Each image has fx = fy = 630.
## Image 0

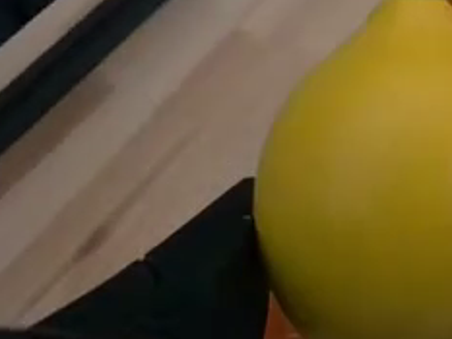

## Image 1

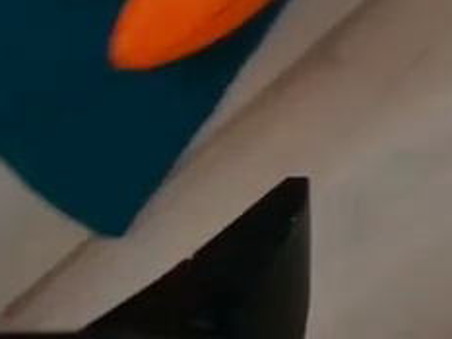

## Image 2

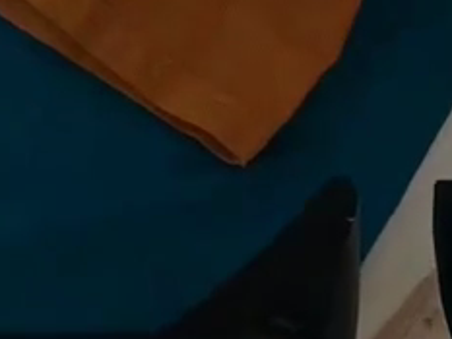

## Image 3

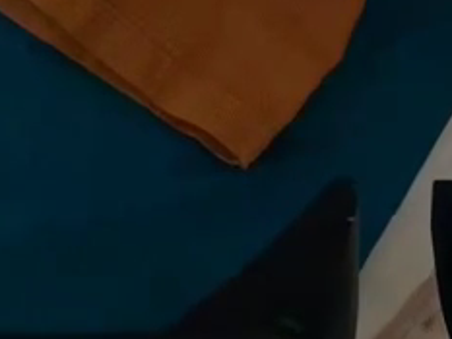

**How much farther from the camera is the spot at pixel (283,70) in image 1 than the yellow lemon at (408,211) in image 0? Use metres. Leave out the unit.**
0.175

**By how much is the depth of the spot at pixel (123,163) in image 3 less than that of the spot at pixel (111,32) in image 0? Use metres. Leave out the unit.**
0.157

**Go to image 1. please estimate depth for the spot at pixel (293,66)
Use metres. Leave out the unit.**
0.251

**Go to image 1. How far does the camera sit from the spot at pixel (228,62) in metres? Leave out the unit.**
0.254

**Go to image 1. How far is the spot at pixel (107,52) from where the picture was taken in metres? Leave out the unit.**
0.264

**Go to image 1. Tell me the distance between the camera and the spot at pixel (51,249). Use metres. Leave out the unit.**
0.302

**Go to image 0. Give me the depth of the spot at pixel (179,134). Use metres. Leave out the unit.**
0.362

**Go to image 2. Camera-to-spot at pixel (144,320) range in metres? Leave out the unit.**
0.190

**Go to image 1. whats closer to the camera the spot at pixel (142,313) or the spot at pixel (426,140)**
spot at pixel (142,313)

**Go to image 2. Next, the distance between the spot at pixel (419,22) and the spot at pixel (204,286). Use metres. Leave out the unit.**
0.107

